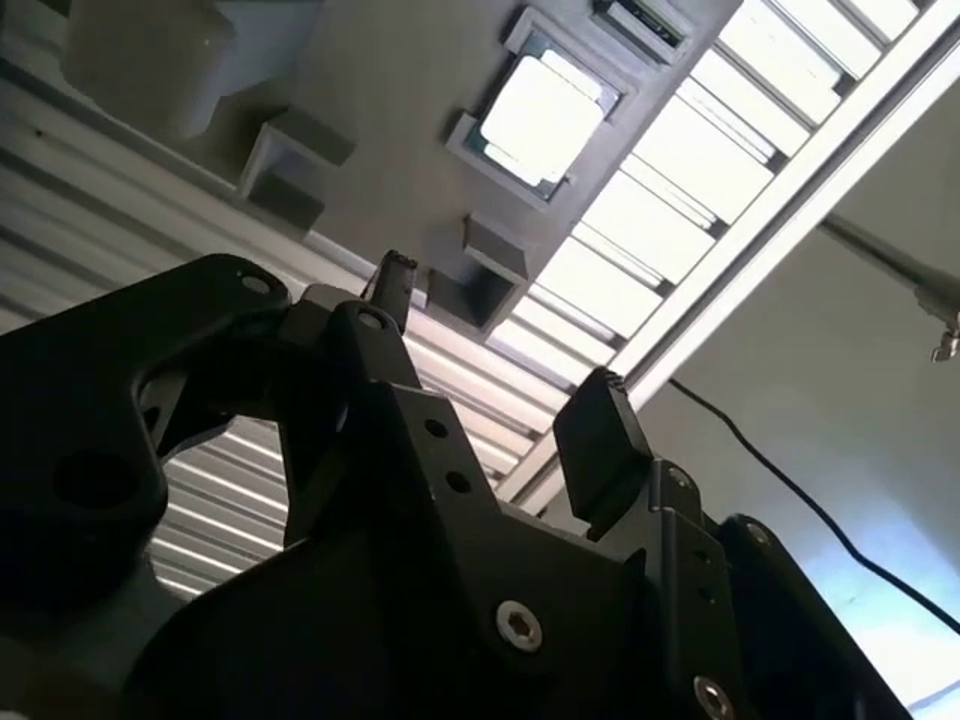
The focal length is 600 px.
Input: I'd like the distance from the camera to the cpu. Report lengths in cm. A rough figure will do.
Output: 25
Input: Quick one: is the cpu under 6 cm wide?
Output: Yes
